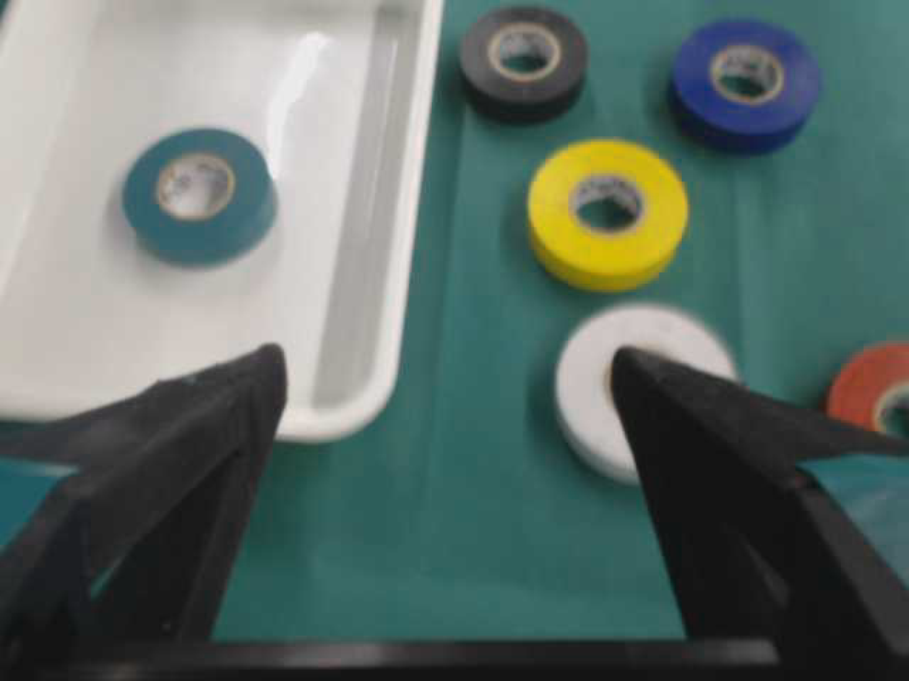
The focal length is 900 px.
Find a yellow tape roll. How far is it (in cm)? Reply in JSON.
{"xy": [591, 258], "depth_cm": 41.7}
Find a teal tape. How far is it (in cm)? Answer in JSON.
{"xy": [200, 205], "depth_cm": 44.0}
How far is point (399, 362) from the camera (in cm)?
41.7
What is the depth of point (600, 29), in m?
0.503
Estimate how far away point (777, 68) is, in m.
0.463
